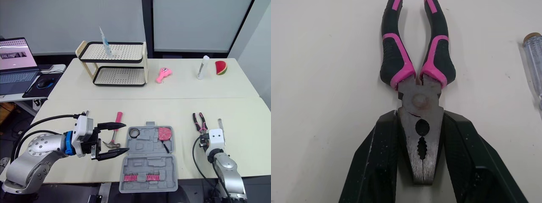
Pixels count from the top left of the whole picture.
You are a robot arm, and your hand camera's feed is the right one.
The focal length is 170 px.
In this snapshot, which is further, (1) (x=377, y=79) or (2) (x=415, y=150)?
(1) (x=377, y=79)

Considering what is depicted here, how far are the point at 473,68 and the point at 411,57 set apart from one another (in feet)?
0.161

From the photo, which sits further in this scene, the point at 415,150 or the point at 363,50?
the point at 363,50

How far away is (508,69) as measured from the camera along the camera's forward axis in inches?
5.15

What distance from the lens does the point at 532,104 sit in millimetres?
116

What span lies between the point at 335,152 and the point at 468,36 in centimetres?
14.1

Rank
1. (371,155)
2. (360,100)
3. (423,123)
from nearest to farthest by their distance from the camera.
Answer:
(371,155)
(423,123)
(360,100)

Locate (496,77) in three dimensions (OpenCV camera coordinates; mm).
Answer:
(69, -20, 126)

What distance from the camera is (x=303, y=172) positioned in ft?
0.280

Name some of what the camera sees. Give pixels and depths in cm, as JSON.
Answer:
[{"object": "pliers", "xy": [420, 101], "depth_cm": 9.1}]

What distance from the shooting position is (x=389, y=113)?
8.9 cm

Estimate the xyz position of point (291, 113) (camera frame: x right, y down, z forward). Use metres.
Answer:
(-0.072, 0.007, 0.101)

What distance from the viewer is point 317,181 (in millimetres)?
84

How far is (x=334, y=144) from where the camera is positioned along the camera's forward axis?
93mm

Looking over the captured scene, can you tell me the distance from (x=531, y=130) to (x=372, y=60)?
12.0 cm

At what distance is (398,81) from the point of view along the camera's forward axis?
0.101 m

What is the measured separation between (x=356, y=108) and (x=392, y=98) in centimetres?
2.4

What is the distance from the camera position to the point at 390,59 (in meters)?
0.107
